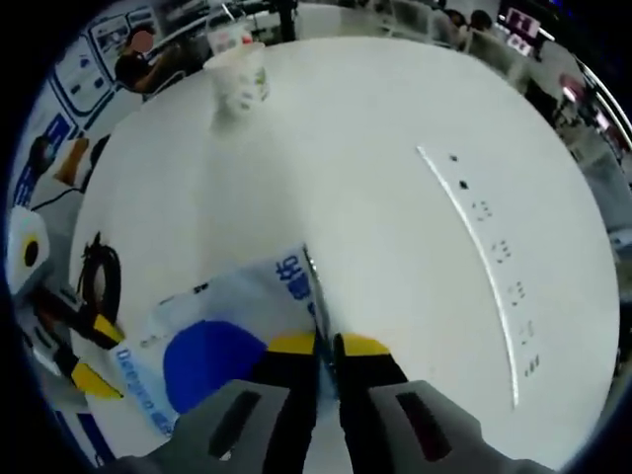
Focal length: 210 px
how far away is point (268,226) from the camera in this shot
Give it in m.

0.152 m

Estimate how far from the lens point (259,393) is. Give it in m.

0.050 m

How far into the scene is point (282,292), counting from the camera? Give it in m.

0.127 m

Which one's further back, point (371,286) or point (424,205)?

point (424,205)

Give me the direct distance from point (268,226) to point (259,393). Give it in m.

0.120 m

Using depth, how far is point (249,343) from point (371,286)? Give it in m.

0.088 m

